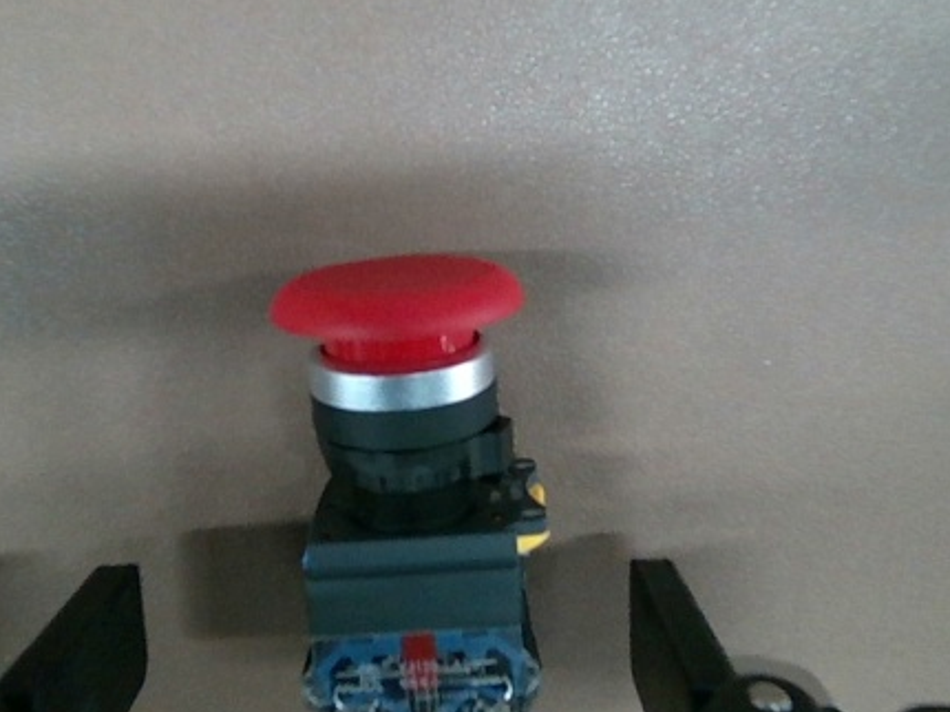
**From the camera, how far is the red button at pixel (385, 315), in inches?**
The estimated depth of the red button at pixel (385, 315) from the camera is 5.1 inches.

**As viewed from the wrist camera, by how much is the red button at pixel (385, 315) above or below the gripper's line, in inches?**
In the end effector frame, the vertical misalignment between the approach axis and the red button at pixel (385, 315) is 2.2 inches up.

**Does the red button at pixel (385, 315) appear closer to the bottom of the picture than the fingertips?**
No.

